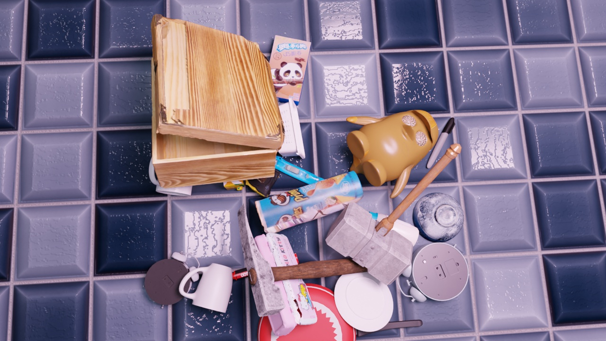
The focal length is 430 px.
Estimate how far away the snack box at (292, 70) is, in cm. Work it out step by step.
Edges: (293, 38), (280, 101)
Real size parallel to the image plane ≈ 15.0 cm
Size in pixels = √((293 − 280)² + (101 − 38)²) = 64 px
Depth = focal length × real size / size in pixels = 430 × 15.0 / 64 = 100.8 cm
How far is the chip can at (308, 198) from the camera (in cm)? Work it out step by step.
Edges: (259, 218), (361, 184)
Real size parallel to the image plane ≈ 23.4 cm
Size in pixels = √((361 − 259)² + (218 − 184)²) = 108 px
Depth = focal length × real size / size in pixels = 430 × 23.4 / 108 = 93.2 cm
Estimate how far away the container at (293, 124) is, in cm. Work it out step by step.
Edges: (292, 98), (300, 158)
Real size parallel to the image plane ≈ 13.6 cm
Size in pixels = √((300 − 292)² + (158 − 98)²) = 61 px
Depth = focal length × real size / size in pixels = 430 × 13.6 / 61 = 95.9 cm
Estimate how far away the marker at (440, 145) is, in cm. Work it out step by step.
Edges: (453, 117), (427, 168)
Real size parallel to the image plane ≈ 13.3 cm
Size in pixels = √((453 − 427)² + (168 − 117)²) = 57 px
Depth = focal length × real size / size in pixels = 430 × 13.3 / 57 = 100.3 cm
